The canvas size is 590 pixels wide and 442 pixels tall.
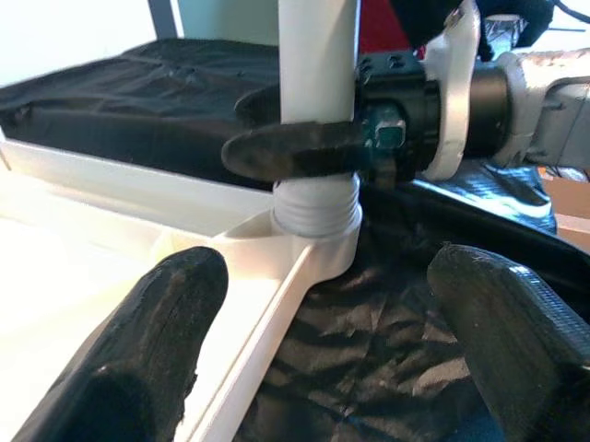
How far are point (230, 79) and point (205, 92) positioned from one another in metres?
0.047

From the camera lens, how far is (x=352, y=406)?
15.2 centimetres

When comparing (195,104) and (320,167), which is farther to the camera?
(195,104)

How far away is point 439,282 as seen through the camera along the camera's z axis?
0.098 meters

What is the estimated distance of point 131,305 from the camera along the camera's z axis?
0.069m

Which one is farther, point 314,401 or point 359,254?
point 359,254

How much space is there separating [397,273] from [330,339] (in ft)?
0.187

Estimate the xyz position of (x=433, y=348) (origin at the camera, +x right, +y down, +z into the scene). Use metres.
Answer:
(0.062, 0.058, 0.170)

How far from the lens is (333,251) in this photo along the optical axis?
201 millimetres

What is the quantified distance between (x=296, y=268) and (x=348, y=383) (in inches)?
2.17

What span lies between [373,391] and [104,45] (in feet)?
2.044

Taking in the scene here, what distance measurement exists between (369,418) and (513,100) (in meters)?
0.148

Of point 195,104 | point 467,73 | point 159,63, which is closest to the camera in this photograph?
point 467,73

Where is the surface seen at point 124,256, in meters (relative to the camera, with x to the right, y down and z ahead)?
(-0.103, 0.020, 0.219)

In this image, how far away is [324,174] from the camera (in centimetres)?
16.7

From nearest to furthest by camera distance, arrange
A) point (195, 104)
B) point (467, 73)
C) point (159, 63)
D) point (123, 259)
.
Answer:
point (467, 73)
point (123, 259)
point (195, 104)
point (159, 63)

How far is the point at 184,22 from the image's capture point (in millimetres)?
737

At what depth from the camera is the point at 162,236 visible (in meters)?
0.195

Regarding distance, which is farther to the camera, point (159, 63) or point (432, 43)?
point (159, 63)

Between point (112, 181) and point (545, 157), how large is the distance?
0.263 metres

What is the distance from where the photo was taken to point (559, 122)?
0.164 meters

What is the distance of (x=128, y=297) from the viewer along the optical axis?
72 millimetres

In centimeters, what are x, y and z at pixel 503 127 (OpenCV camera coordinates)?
(9.2, -4.3, 16.7)
